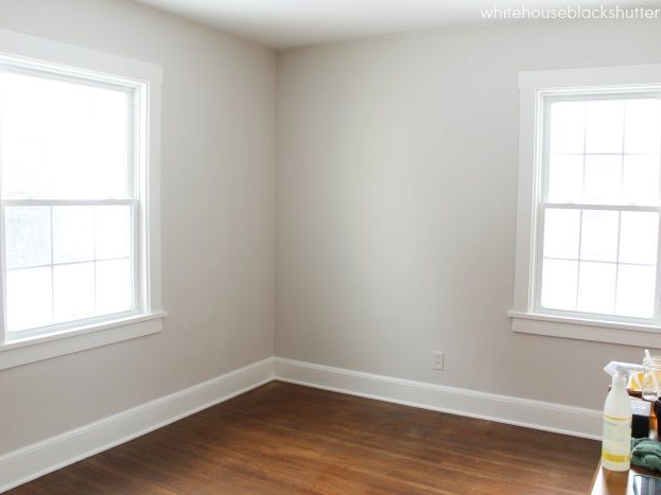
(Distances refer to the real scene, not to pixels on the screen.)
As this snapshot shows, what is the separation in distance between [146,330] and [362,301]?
5.19ft

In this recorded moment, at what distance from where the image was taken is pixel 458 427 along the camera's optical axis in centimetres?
398

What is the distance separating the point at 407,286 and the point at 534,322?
0.91m

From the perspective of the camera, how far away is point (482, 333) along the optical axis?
13.6 feet

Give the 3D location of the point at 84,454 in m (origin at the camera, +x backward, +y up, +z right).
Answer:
(-3.48, -1.16, -1.38)

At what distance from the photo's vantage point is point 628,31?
3596mm

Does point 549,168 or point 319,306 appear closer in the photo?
point 549,168

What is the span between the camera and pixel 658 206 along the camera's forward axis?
3637mm

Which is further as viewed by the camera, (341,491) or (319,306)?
(319,306)

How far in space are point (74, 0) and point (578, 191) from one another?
3.16 metres

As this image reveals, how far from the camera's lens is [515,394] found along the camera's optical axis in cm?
405

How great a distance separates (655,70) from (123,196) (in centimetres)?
324

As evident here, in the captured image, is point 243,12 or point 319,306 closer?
point 243,12

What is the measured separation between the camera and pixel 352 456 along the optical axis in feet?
11.6

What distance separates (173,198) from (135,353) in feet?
3.32

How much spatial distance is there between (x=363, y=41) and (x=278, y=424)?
275 centimetres

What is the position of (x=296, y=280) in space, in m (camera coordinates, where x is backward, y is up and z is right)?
(-4.90, -0.26, -0.27)

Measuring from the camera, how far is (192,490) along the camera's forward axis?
3134 millimetres

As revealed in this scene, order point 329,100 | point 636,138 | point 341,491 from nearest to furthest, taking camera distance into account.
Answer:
1. point 341,491
2. point 636,138
3. point 329,100

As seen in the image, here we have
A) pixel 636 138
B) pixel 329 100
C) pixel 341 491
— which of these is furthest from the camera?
pixel 329 100

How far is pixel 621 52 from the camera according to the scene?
361cm

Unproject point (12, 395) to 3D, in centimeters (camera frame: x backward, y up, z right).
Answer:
(-312, -75, -160)

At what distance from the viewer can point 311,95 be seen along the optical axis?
15.5ft
